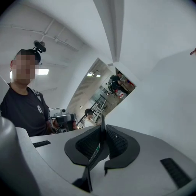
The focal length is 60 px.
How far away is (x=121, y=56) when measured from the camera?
3.673 ft

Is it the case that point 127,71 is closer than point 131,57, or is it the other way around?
point 131,57

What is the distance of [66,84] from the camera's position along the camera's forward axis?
8.159 feet

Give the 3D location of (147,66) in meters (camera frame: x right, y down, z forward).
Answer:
(0.732, -0.477, 0.632)

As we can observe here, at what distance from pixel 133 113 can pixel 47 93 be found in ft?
11.239

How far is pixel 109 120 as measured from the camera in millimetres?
533

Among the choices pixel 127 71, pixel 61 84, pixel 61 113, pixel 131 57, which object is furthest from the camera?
pixel 61 84

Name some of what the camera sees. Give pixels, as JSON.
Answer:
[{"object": "calculator", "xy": [101, 130]}]

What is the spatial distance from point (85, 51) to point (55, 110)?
239.1cm

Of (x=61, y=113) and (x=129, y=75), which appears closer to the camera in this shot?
(x=61, y=113)

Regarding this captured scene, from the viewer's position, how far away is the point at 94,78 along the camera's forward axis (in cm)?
439.7

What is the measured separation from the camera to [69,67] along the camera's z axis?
2195 millimetres

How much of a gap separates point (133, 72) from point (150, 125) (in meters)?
1.617

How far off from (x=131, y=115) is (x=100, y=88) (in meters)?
4.095

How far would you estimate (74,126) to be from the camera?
226 mm

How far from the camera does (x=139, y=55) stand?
0.585 m

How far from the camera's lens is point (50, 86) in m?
2.292

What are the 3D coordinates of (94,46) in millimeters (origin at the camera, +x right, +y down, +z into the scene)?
(-102, -1455, 1330)
